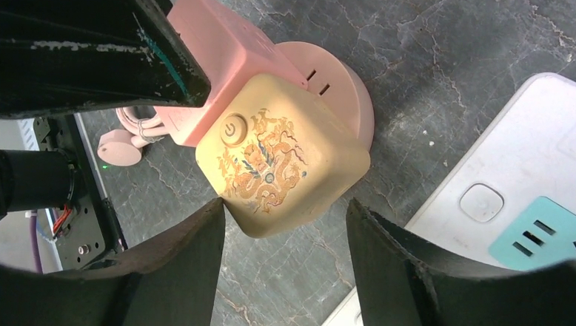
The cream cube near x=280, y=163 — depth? 5.1 in.
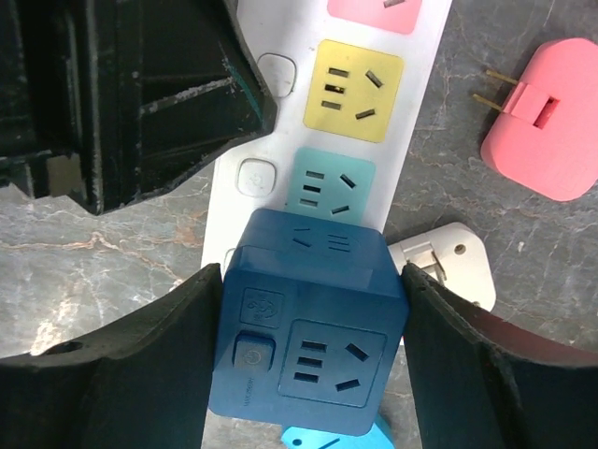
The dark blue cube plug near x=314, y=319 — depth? 4.9 in.
